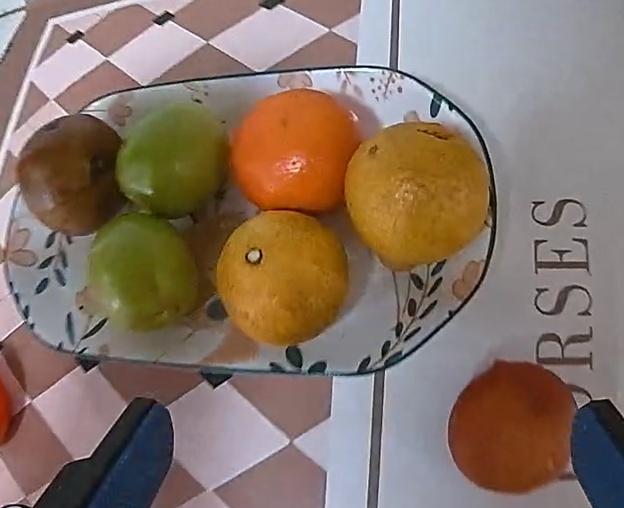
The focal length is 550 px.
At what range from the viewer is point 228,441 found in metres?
0.26

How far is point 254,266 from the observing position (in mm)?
218

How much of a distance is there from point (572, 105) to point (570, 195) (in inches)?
2.19

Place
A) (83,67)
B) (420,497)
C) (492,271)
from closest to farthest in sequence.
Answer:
(420,497)
(492,271)
(83,67)

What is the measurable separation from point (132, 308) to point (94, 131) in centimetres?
9.8

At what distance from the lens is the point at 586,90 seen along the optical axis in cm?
27.2

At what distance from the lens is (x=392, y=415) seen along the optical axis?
0.810 feet

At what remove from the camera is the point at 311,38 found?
1.063 ft

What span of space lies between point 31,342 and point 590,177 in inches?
13.27

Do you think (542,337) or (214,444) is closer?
(542,337)

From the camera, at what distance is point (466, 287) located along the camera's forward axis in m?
0.23

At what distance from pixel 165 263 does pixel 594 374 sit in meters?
0.20

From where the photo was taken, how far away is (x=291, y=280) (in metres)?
0.22

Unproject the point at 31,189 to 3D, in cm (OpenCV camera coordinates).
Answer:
(-14.8, -3.3, 26.0)

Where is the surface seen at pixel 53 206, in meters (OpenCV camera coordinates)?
(-0.134, -0.024, 0.262)

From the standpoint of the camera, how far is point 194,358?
0.819 feet

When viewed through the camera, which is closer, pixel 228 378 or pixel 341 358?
pixel 341 358

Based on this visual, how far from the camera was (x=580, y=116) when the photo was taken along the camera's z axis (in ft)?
0.88

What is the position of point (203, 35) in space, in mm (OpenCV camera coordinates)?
(-76, -147, 347)

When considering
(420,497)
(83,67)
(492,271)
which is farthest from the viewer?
(83,67)

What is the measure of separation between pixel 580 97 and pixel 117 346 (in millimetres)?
282

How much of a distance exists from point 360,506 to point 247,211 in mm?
159

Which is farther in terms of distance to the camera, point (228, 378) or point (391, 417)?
point (228, 378)
